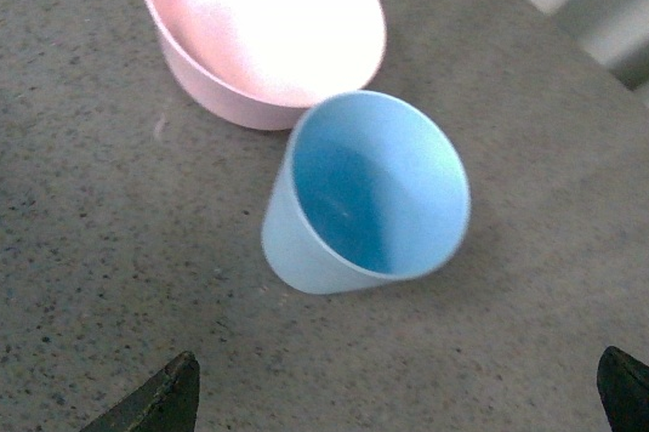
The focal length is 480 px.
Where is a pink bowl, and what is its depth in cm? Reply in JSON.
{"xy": [266, 37], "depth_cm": 27.6}
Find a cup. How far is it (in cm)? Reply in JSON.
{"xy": [365, 178], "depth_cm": 23.3}
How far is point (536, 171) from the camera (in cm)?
34.7
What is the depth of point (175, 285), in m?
0.217
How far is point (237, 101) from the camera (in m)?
0.218
